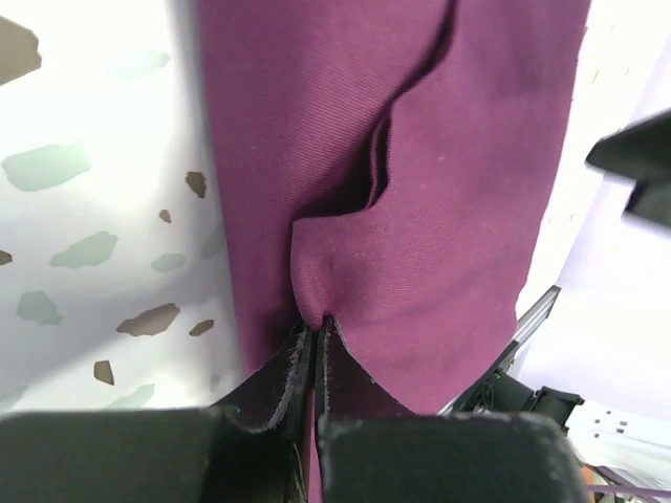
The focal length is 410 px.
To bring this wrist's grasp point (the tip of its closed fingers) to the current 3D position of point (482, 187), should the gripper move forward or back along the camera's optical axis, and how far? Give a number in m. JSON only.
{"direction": "forward", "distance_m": 0.050}

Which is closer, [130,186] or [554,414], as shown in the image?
[130,186]

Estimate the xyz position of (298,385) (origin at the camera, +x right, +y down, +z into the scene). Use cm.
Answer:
(-1.0, 2.9, 9.0)

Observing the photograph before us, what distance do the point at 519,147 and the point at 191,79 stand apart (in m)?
0.174

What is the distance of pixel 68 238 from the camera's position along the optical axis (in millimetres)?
109

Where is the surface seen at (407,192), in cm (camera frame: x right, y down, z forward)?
(2.4, -2.3, 14.9)

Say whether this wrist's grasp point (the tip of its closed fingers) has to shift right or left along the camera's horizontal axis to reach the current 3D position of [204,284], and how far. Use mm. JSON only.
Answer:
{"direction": "left", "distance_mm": 42}

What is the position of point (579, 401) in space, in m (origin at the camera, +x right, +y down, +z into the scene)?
(0.310, 0.192, 0.529)

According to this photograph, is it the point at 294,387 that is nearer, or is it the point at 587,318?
the point at 294,387

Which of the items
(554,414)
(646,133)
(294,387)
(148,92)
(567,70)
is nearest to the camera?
(294,387)

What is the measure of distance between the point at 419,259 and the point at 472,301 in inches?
3.24

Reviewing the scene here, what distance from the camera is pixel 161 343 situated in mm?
148

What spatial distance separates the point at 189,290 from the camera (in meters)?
0.146

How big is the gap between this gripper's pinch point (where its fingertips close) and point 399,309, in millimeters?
39

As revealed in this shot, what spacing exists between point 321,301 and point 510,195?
5.46 inches

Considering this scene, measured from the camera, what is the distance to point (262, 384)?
0.088m

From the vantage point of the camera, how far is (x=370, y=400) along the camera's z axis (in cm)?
7.7

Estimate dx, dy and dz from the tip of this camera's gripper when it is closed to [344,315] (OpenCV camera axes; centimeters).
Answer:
(0.9, -0.2, 0.2)

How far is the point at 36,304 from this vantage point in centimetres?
11.0

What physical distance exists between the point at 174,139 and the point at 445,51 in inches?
3.88

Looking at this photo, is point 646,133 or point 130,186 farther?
point 646,133

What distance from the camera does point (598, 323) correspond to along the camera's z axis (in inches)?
30.01

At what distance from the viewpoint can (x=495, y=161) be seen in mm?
202

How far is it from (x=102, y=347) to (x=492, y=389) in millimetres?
586

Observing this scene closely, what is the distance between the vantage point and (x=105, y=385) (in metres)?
0.138

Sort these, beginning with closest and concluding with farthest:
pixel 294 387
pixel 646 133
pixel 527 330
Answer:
pixel 294 387 → pixel 646 133 → pixel 527 330
